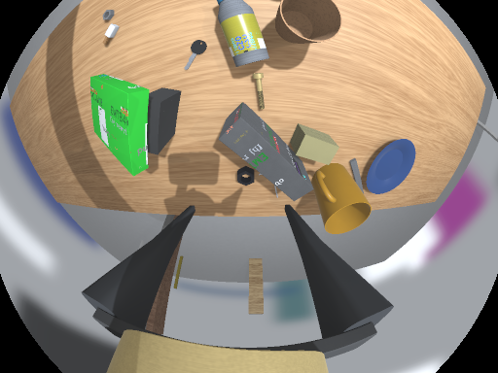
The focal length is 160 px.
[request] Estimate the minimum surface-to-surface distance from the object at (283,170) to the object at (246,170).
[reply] 1.6 inches
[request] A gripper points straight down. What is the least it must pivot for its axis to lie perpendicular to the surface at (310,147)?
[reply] 0 degrees
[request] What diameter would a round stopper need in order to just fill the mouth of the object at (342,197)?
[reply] 3.6 inches
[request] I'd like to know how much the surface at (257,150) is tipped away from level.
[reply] 0 degrees
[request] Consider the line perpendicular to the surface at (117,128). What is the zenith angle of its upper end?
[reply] 27 degrees
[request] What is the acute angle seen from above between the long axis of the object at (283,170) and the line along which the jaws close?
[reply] 46 degrees
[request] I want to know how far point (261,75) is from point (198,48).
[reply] 3.9 inches
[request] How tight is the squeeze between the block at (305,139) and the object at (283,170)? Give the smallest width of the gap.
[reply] 0.3 inches
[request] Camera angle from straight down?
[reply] 43 degrees
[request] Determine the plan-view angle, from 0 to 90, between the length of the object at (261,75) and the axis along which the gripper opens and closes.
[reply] 83 degrees
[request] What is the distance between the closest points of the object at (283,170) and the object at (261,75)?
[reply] 0.4 inches
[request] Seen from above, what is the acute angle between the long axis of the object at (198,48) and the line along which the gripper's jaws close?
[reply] 63 degrees
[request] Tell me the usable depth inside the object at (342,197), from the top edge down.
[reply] 4.1 inches
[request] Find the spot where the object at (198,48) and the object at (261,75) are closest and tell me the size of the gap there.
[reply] 3.1 inches
